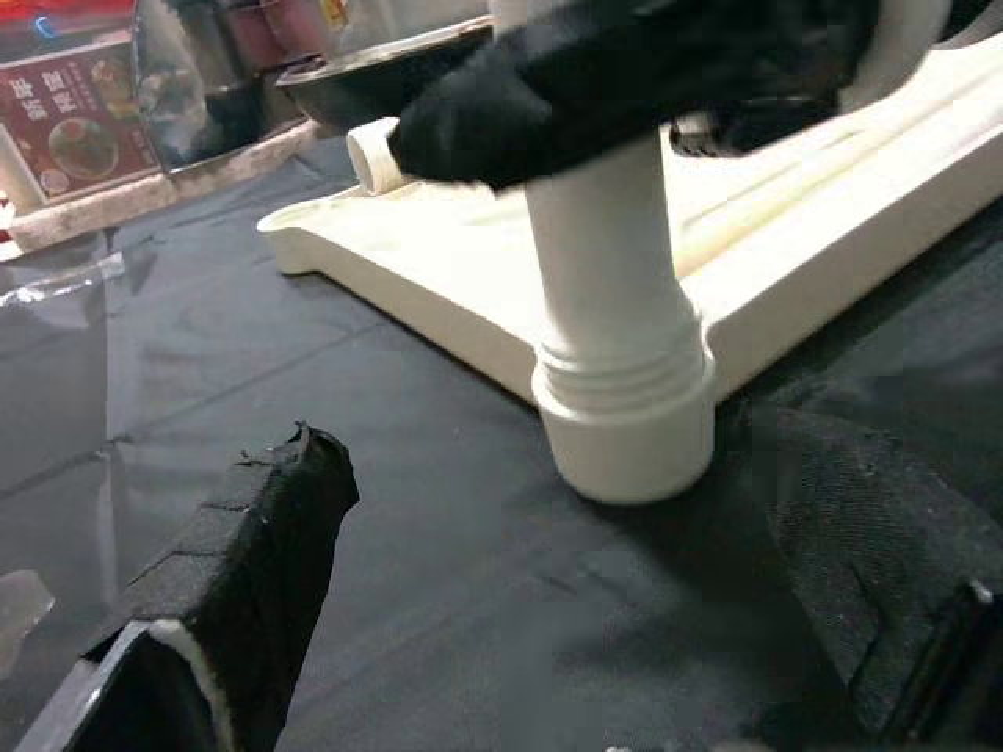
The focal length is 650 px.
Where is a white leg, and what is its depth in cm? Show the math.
Pixel: (624, 367)
Opposite edges: (540, 344), (691, 308)
Apparent span = √((691 − 540)² + (344 − 308)²) = 155 px
True span ≈ 4.0 cm
Depth = focal length × true span / apparent span = 650 × 4.0 / 155 = 16.8 cm
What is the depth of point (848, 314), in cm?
24.5
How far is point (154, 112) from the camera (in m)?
0.959
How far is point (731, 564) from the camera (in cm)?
16.7
